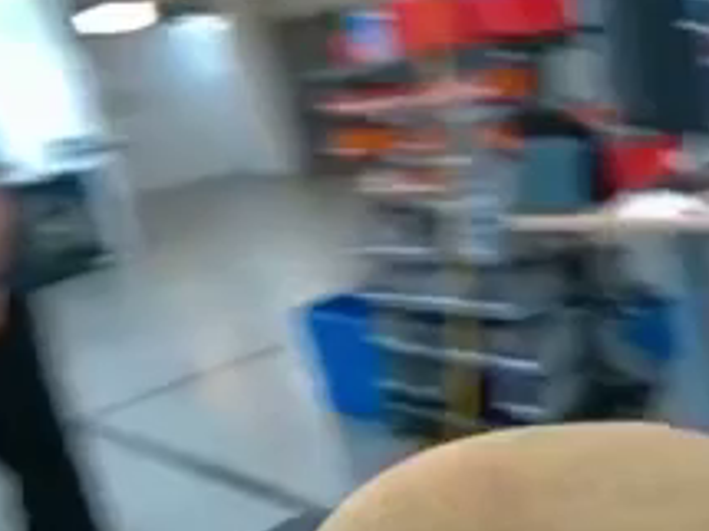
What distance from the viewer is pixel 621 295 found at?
10.567 feet

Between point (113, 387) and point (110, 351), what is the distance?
44.9cm

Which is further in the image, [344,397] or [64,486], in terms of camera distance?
[344,397]

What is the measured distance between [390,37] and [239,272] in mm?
2648

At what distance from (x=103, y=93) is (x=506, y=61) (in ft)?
10.044

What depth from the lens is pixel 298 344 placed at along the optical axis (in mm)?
4820

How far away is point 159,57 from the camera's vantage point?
5.606 meters

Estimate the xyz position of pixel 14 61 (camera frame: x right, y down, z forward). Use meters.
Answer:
(-1.489, -0.903, 5.358)

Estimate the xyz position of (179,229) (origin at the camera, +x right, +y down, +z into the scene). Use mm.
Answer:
(-872, -172, 5914)

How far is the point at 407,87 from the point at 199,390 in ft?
6.333

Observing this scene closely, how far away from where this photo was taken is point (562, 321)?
120.54 inches

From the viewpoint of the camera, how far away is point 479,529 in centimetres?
7.6

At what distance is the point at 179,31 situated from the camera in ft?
18.499

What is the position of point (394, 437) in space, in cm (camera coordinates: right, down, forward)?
(13.7, 57.1, 356.4)

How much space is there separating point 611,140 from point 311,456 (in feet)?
5.017

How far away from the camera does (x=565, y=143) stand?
264.3cm

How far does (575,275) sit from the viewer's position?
3062 millimetres

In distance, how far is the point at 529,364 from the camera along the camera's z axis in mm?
3014

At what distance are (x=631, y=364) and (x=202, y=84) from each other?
3.177 m
